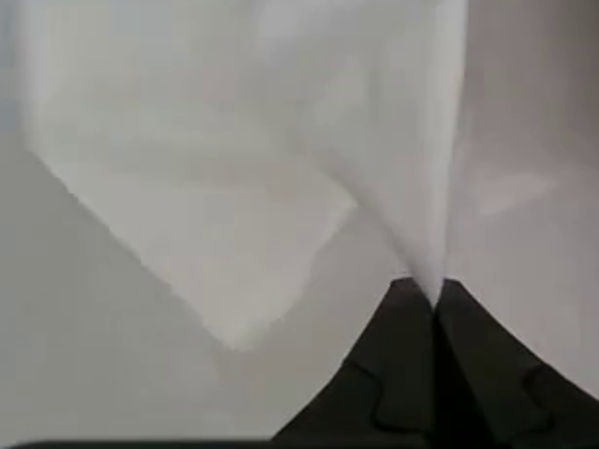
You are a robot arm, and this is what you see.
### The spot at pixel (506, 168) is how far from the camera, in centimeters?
approx. 33.5 cm

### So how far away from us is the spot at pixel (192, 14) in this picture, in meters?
approx. 0.292 m

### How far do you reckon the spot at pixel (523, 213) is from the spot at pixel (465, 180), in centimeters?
approx. 4.2 cm

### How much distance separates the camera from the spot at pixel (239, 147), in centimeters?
approx. 30.8 cm

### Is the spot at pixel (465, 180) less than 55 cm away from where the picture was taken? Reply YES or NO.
YES

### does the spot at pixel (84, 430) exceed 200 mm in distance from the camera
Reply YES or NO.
YES

